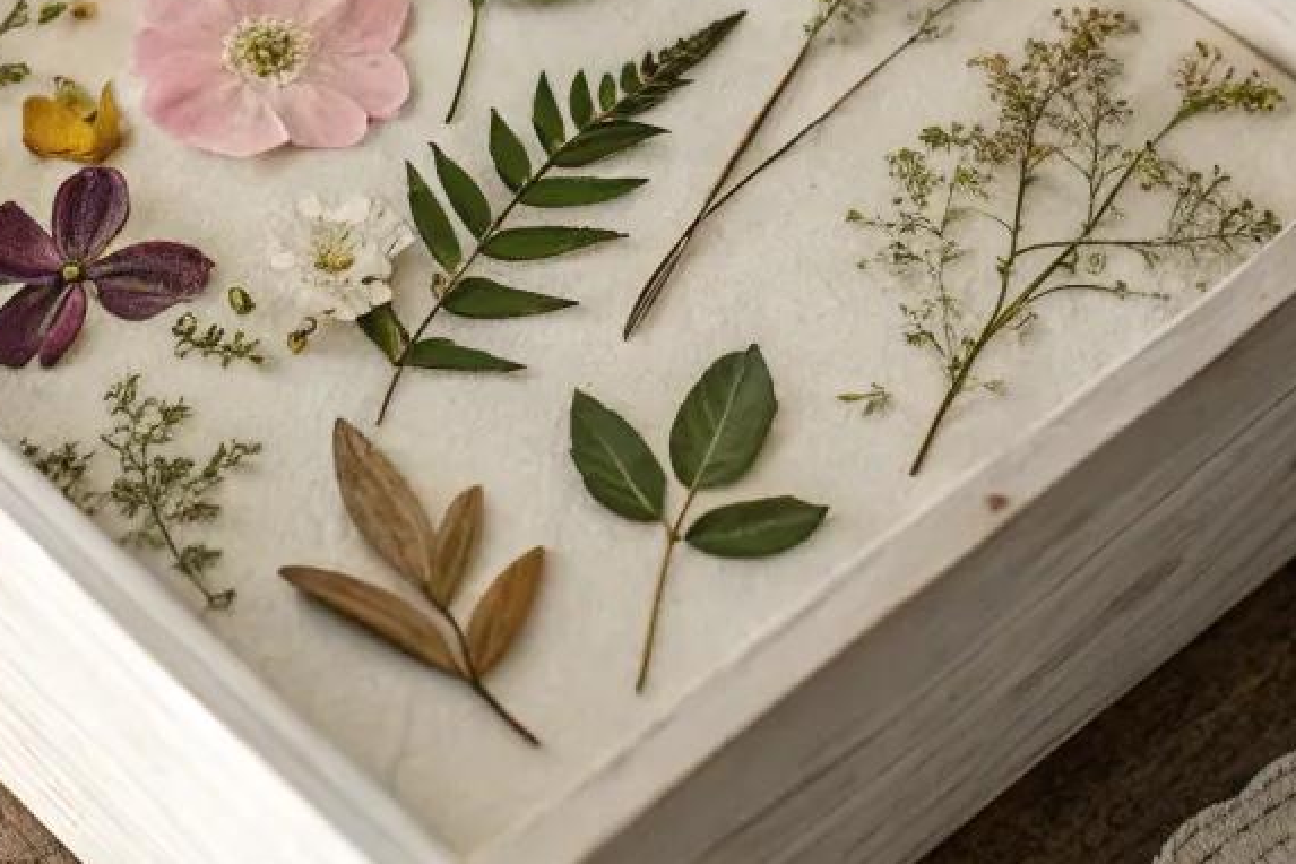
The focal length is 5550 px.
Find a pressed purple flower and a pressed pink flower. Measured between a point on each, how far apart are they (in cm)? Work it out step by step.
Pressed purple flower: at (71, 268), depth ≈ 88.9 cm
Pressed pink flower: at (272, 53), depth ≈ 91.8 cm
Gap across the image ≈ 4.7 cm
Depth gap = 91.8 - 88.9 = 2.9 cm
Total distance = √(gap across the image² + depth gap²) = √(4.7² + 2.9²) = 5.5 cm
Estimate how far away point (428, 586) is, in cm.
84.8
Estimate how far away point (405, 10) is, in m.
0.93
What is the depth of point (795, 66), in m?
0.92
